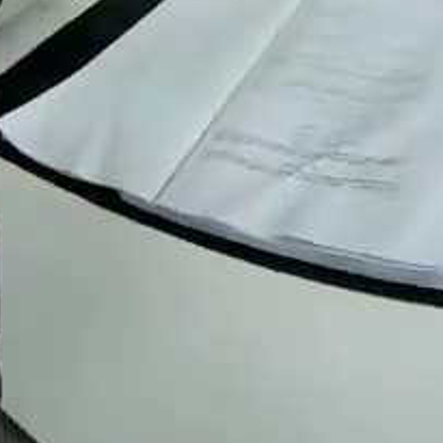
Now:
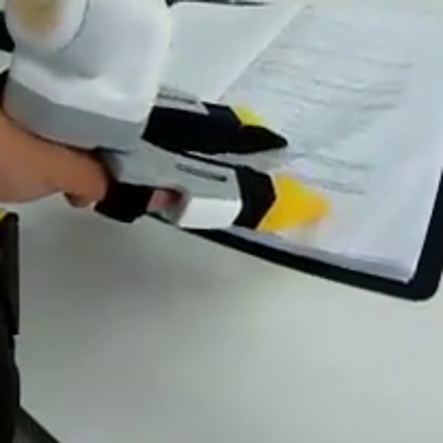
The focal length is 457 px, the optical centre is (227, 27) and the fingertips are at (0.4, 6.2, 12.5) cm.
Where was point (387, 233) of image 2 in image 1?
[424, 230]
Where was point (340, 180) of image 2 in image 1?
[370, 178]
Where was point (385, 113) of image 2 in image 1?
[411, 102]
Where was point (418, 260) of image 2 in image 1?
out of view
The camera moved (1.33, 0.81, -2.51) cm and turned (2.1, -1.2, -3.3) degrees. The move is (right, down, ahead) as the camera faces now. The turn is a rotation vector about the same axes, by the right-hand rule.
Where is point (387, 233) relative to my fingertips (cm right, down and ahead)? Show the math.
Same point in image 1: (424, 230)
Lens distortion: too large to triangulate
Depth ~ 22.3 cm
Right of the camera ~ 8.8 cm
Down from the camera ~ 11.4 cm
Offset = (right, down, depth) - fingertips = (8.8, 11.4, 22.3) - (0.4, 6.2, 12.5) = (8.4, 5.2, 9.8) cm
Between the fingers? no
